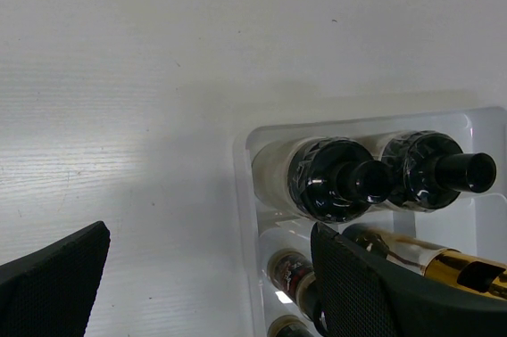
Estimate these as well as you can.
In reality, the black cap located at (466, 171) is 2.3 centimeters wide.
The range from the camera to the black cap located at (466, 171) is 20.9 centimeters.
